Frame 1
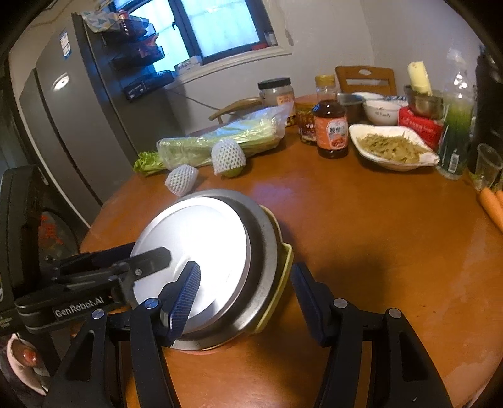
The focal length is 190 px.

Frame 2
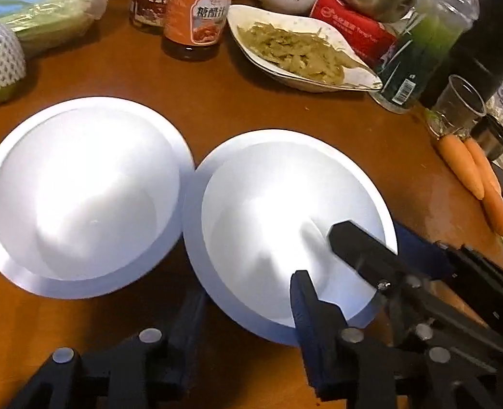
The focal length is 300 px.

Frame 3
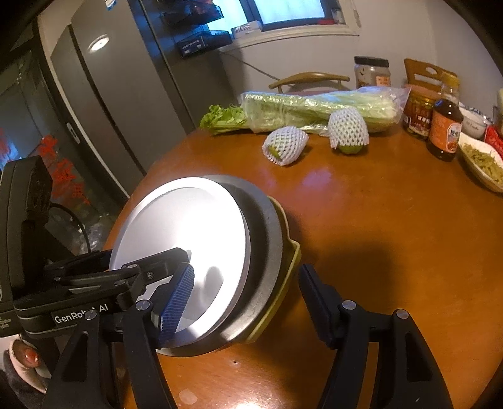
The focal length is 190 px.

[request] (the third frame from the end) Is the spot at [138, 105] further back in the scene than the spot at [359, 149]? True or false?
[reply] true
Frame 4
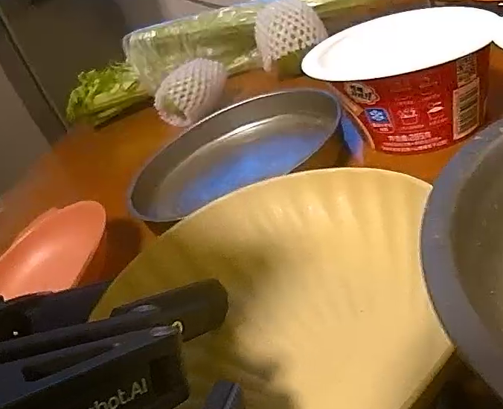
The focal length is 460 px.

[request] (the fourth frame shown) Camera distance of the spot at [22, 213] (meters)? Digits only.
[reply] 0.455
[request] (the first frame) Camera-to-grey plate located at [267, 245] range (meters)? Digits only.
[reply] 0.132
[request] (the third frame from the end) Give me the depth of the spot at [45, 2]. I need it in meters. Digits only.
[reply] 0.166
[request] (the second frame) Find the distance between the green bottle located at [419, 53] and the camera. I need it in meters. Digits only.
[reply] 0.254
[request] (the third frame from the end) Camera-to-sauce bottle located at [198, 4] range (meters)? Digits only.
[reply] 0.211
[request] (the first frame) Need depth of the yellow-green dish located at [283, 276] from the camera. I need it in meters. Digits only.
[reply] 0.130
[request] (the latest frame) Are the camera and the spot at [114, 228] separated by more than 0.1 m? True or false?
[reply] true
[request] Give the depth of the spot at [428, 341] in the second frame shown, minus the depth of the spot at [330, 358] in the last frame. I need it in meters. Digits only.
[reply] -0.069
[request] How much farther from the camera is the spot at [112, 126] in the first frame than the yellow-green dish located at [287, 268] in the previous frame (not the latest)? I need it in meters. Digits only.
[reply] 0.572
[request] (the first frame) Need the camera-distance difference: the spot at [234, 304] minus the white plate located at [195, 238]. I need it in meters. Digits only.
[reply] -0.038
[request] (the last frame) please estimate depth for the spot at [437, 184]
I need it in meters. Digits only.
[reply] 0.128
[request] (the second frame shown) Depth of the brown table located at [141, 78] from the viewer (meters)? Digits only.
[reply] 0.235
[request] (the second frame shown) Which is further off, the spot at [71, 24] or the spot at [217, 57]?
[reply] spot at [217, 57]
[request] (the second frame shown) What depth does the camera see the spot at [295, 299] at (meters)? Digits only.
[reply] 0.107
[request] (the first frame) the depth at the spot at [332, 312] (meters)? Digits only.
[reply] 0.070
